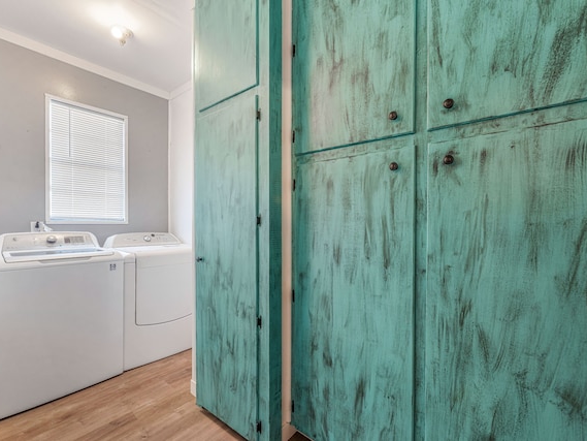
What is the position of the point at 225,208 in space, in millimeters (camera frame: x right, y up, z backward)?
(-372, 67, -1456)

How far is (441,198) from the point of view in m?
0.88

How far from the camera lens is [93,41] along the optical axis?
89.8 inches

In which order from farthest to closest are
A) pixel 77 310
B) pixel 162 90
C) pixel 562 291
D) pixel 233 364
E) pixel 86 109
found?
pixel 162 90
pixel 86 109
pixel 77 310
pixel 233 364
pixel 562 291

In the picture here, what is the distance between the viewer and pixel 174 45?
7.64 ft

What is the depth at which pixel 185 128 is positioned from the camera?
2972 millimetres

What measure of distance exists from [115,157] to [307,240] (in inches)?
101

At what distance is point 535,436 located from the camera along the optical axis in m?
0.73

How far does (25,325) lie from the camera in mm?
1654

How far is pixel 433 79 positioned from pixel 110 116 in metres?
3.03

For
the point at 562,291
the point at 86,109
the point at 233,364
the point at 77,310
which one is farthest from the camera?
the point at 86,109

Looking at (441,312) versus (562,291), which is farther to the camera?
(441,312)

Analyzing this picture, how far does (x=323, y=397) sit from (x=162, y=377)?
1439mm

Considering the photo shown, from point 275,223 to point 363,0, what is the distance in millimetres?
997

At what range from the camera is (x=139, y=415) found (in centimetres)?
161

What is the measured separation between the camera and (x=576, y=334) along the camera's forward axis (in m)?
0.68

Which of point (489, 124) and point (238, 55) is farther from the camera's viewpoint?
point (238, 55)

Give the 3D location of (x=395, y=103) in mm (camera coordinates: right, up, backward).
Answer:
(385, 437, -981)

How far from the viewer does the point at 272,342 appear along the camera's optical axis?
1257 millimetres

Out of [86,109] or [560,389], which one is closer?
[560,389]

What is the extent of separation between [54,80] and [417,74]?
303 centimetres

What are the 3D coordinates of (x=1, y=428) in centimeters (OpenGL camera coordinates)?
(-163, -116, -151)

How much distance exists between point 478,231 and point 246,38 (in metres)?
1.34
